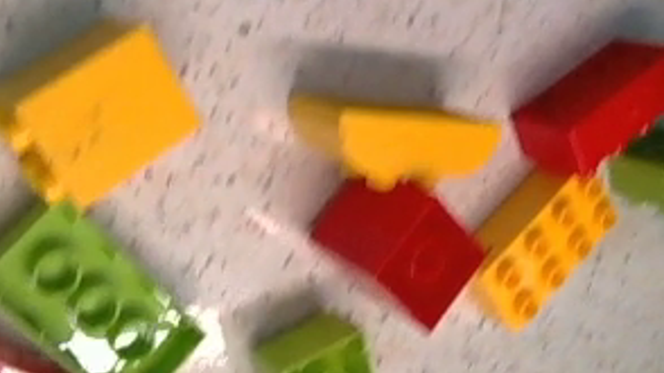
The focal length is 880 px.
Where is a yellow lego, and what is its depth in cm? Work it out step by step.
Location: (95, 109)
Opposite edges: (20, 158), (172, 69)
Apparent size = √((172 − 20)² + (158 − 69)²) = 176 px
True size ≈ 4.7 cm
Depth = focal length × true size ÷ apparent size = 880 × 4.7 ÷ 176 = 23.5 cm
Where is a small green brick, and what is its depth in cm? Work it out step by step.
Location: (59, 274)
Opposite edges: (48, 348), (132, 260)
Apparent size = √((132 − 48)² + (348 − 260)²) = 122 px
True size ≈ 3.2 cm
Depth = focal length × true size ÷ apparent size = 880 × 3.2 ÷ 122 = 23.1 cm
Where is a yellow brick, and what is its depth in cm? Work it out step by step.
Location: (387, 143)
Opposite edges: (299, 137), (488, 157)
Apparent size = √((488 − 299)² + (157 − 137)²) = 190 px
True size ≈ 6.1 cm
Depth = focal length × true size ÷ apparent size = 880 × 6.1 ÷ 190 = 28.3 cm
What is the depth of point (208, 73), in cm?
26.4
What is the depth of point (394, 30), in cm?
29.9
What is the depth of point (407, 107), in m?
0.291
